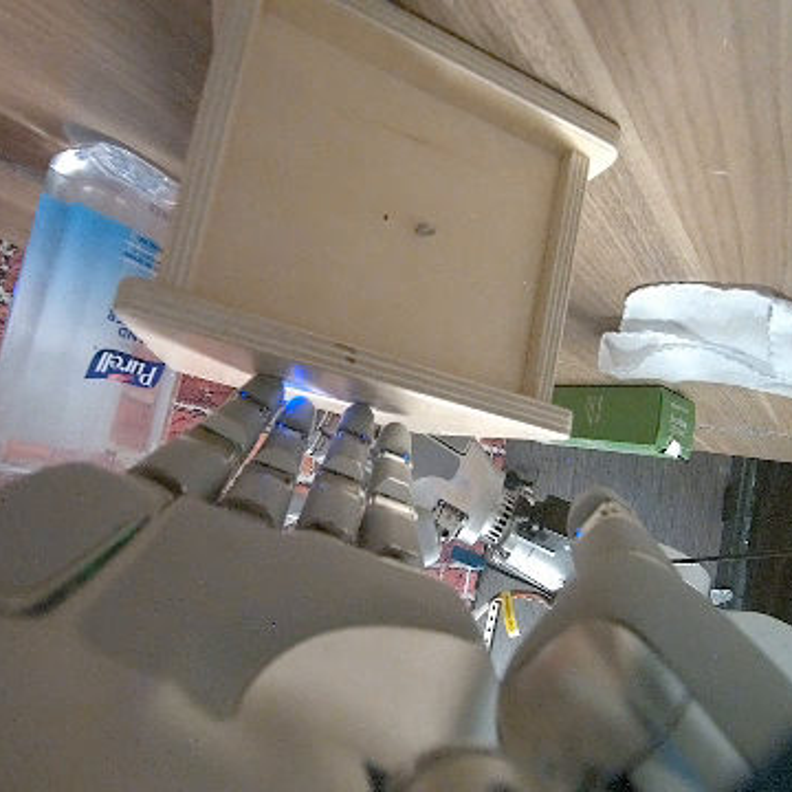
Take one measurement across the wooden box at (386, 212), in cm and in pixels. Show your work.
Real size ≈ 12.5 cm
Edge pixels: (188, 163), (567, 258)
Size in the image = √((567 − 188)² + (258 − 163)²) = 391 px
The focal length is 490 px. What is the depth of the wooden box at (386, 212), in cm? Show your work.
Distance from the camera = focal length × real size ÷ size in the image = 490 × 12.5 ÷ 391 = 15.7 cm
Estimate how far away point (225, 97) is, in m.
0.131
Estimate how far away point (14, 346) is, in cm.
26.2
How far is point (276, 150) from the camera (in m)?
0.138
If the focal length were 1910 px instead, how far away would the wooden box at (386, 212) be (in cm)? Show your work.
Distance from the camera = focal length × real size ÷ size in the image = 1910 × 12.5 ÷ 391 = 61.1 cm
